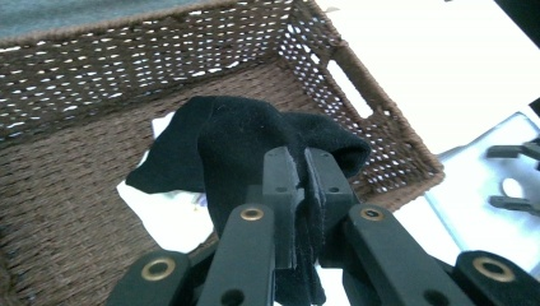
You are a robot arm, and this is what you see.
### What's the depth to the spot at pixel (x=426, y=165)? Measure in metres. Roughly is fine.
Somewhere near 0.27 metres.

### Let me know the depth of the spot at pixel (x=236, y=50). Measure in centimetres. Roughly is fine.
36 centimetres or so.

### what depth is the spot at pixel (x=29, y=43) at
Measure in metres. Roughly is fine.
0.22 metres, roughly.

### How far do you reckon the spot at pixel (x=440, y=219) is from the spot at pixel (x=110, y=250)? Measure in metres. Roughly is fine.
It's about 0.41 metres.

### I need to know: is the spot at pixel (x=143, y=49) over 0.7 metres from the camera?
no

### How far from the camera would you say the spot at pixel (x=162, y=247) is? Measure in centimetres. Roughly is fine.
Roughly 29 centimetres from the viewpoint.

